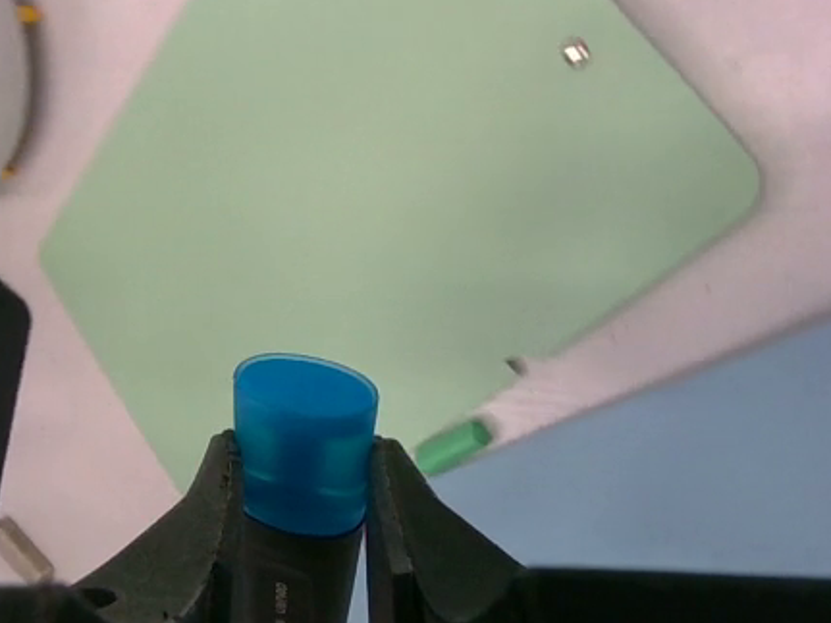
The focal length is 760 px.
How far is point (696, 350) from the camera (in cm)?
24.8
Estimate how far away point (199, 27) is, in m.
0.336
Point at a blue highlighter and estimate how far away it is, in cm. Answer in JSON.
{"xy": [303, 411], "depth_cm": 13.0}
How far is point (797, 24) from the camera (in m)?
0.215
